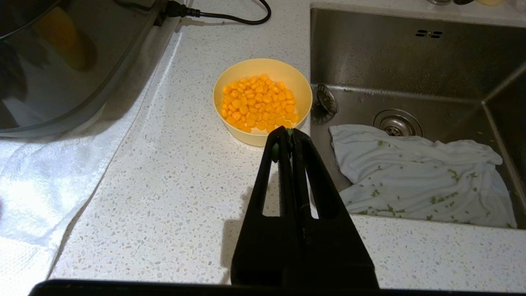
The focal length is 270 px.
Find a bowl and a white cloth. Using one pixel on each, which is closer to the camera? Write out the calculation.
Bowl: pixel (280, 71), depth ≈ 34.1 cm
White cloth: pixel (421, 179), depth ≈ 54.2 cm
Compare the depths: 34.1 < 54.2
Answer: bowl
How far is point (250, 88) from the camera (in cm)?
34.3
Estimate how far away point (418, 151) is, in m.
0.570
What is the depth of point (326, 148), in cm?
58.9
